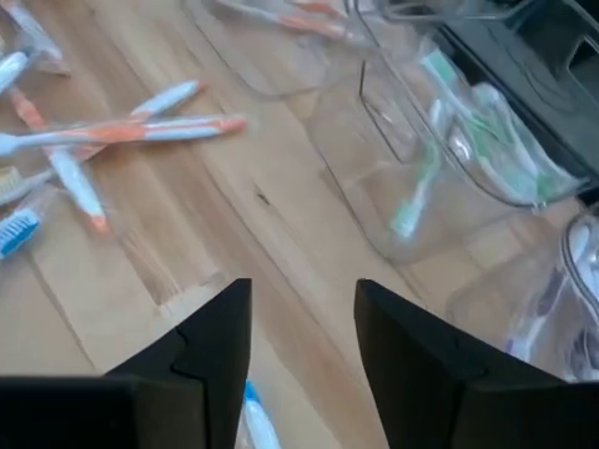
Question: Tell me if the orange brush at (105, 130) is nearer to the camera than 0.1 m. (yes/no)
Answer: No.

Question: Tell me if the point at (429, 191) is nearer to the camera than 0.6 m. (yes/no)
Answer: Yes.

Question: Tell me if the point at (438, 112) is nearer to the camera than 0.6 m. (yes/no)
Answer: Yes.

Question: Tell me if the point at (530, 201) is nearer to the camera than 0.2 m. (yes/no)
Answer: No.

